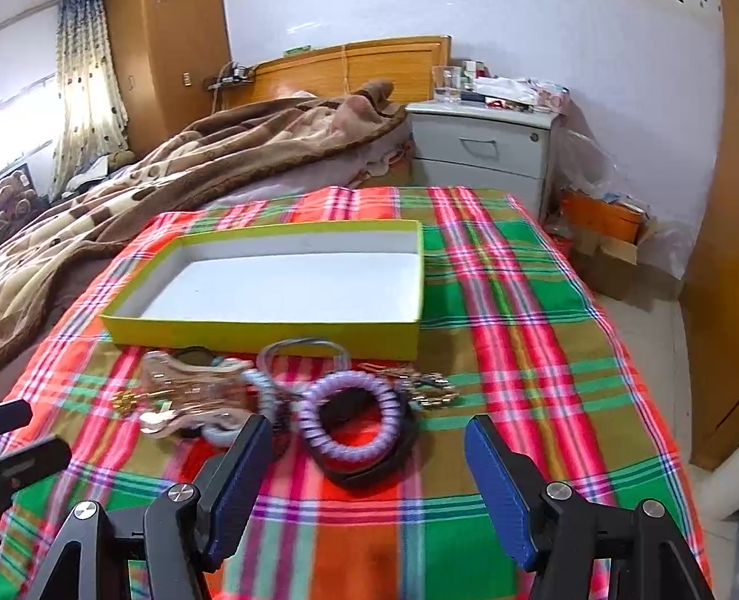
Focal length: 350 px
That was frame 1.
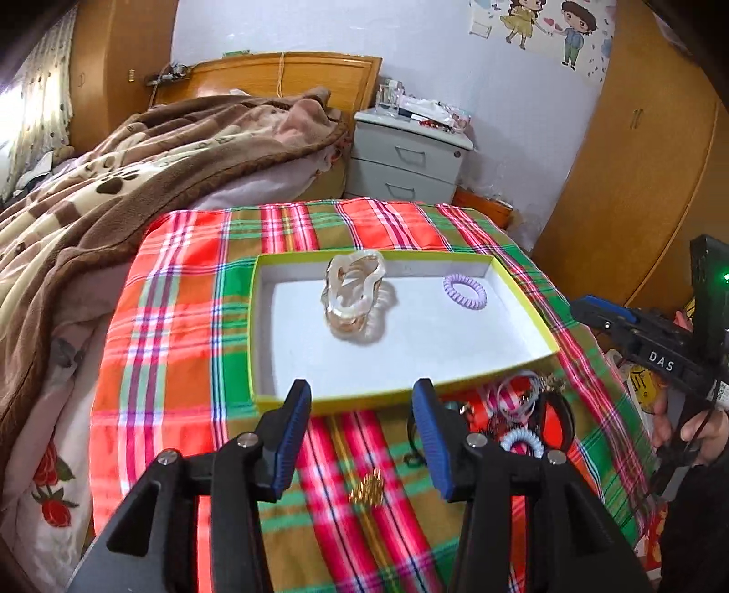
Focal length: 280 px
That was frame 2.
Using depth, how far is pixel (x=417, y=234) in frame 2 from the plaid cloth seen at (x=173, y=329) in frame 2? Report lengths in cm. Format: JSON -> {"result_cm": 32.4}
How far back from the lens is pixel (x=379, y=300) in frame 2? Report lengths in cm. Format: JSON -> {"result_cm": 27.7}
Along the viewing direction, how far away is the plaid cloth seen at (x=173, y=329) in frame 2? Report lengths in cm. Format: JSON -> {"result_cm": 21.4}
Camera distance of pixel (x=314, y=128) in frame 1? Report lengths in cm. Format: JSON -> {"result_cm": 109.0}
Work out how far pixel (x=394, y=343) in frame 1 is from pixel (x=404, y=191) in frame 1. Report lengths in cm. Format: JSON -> {"result_cm": 31.3}
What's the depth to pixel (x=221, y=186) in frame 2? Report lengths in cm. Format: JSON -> {"result_cm": 45.2}
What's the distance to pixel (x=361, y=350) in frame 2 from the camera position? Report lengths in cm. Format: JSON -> {"result_cm": 23.4}
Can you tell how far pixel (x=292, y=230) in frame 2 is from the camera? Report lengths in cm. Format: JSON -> {"result_cm": 33.6}
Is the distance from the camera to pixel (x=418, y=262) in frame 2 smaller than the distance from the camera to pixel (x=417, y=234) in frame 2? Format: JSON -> {"result": true}
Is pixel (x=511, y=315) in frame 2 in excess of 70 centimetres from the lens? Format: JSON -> {"result": false}
